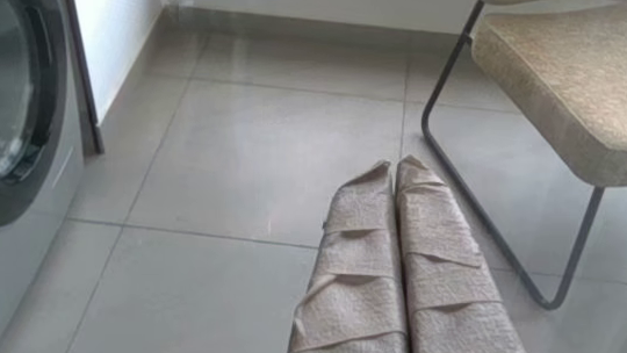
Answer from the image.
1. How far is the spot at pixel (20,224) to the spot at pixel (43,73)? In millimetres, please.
259
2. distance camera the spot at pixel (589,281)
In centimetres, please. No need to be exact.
146
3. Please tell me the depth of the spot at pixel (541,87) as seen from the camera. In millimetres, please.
1300
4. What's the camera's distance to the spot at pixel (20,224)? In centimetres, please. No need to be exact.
128
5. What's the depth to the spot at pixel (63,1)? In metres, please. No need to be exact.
1.43
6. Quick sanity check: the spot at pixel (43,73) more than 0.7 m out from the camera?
yes
